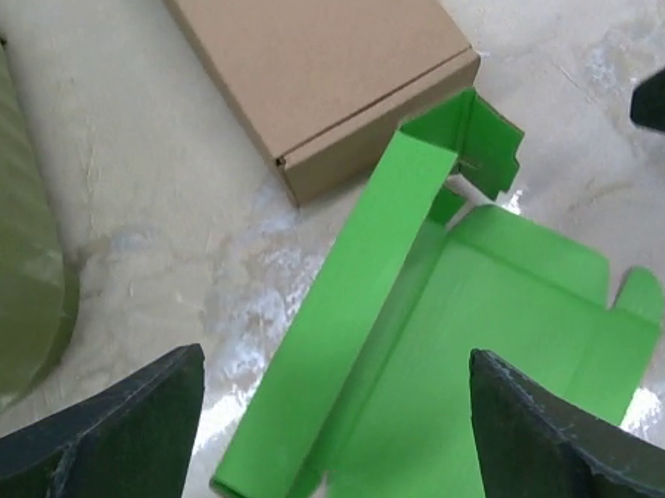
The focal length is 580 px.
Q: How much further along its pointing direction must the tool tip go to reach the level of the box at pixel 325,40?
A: Approximately 137 millimetres
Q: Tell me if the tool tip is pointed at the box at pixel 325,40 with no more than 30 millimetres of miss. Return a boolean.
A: True
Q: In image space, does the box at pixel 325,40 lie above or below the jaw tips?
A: Above
